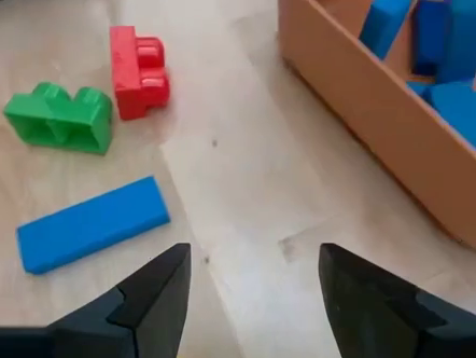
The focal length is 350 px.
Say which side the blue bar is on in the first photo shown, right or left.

left

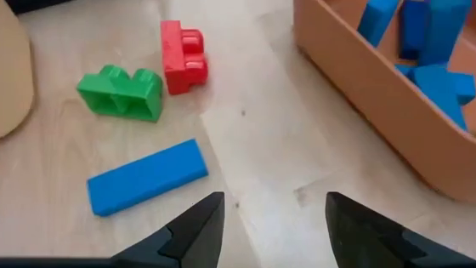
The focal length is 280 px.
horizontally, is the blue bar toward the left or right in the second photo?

left

